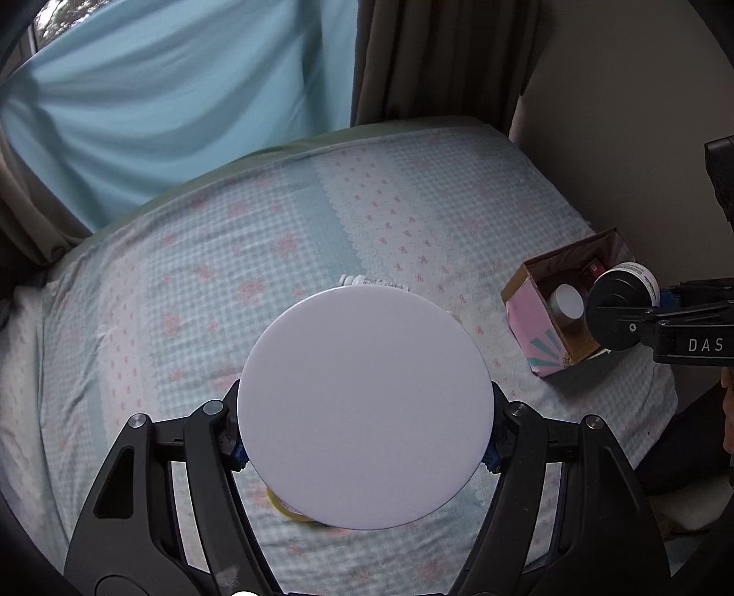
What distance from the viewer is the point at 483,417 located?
0.209ft

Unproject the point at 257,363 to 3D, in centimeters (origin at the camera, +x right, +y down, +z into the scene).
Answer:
(-2.9, 2.2, 6.9)

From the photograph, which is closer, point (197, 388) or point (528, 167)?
point (197, 388)

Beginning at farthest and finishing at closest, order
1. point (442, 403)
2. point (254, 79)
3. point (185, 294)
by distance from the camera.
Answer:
point (254, 79), point (185, 294), point (442, 403)

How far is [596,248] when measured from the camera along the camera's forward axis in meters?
0.441

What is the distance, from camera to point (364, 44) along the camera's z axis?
0.541 m

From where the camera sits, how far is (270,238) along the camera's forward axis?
20.20 inches

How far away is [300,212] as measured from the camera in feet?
1.797

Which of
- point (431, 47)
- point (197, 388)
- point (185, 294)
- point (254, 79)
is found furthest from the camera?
point (254, 79)

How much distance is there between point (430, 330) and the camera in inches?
2.85

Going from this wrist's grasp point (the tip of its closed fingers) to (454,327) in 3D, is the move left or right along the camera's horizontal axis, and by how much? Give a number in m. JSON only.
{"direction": "right", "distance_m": 0.024}

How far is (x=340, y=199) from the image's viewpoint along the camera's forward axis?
0.565 metres

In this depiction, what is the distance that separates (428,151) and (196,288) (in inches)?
24.01

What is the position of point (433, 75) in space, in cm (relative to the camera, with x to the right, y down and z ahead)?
(20.1, -62.4, 67.8)

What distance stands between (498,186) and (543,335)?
1.279 feet

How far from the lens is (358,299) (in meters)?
0.075

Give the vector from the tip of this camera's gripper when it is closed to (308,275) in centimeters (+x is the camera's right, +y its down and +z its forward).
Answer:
(-10.1, -4.4, 34.5)

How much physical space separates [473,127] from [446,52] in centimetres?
25.4

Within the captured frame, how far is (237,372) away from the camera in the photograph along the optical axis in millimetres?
391

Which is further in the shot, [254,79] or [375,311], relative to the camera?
[254,79]

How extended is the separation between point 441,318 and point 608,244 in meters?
0.636

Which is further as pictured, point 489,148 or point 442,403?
point 489,148

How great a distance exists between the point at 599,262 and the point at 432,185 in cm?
40.5

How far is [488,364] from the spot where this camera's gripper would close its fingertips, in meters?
0.347

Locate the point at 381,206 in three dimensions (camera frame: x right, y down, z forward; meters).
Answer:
(0.029, -0.150, 0.554)

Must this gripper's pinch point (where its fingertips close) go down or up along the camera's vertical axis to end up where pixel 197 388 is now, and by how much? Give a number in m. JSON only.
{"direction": "down", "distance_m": 0.139}

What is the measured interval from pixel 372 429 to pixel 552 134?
40.13 inches
